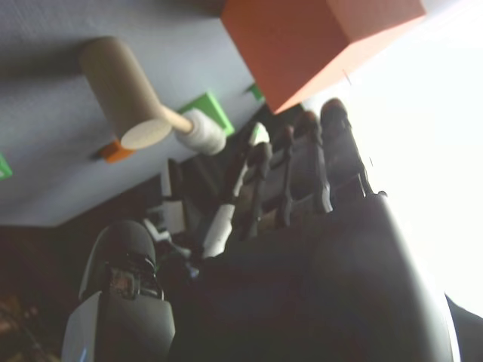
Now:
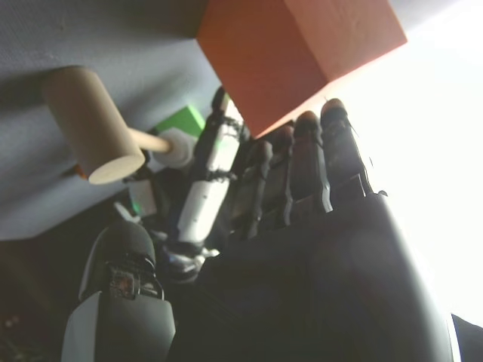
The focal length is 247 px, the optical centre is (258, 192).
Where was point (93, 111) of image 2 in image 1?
[127, 77]
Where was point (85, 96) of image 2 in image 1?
[120, 64]
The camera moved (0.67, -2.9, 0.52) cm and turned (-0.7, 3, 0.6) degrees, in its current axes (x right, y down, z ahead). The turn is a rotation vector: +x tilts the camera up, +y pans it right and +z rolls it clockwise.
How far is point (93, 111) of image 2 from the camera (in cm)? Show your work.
Same point in image 1: (127, 77)
Lens distortion: small
Corrected for the turn = (127, 77) rotated by (0.7, -3, -0.6) degrees = (108, 71)
Disparity in y = 71 - 111 = -40 px
Pixels from centre = 71 - 192 = -121 px
Depth = (focal length × move down - pixels from centre × move ahead) / disparity = (247 × (-2.9) - (-121) × 0.52) / (-40) = (-716.3 - (-62.92)) / (-40) = -653.38 / (-40) = 16.3 cm
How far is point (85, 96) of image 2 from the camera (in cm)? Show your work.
Same point in image 1: (120, 64)
Lens distortion: small
Corrected for the turn = (120, 64) rotated by (0.7, -3, -0.6) degrees = (100, 58)
Disparity in y = 58 - 96 = -38 px
Pixels from centre = 58 - 192 = -134 px
Depth = (focal length × move down - pixels from centre × move ahead) / disparity = (247 × (-2.9) - (-134) × 0.52) / (-38) = (-716.3 - (-69.68)) / (-38) = -646.62 / (-38) = 17.0 cm
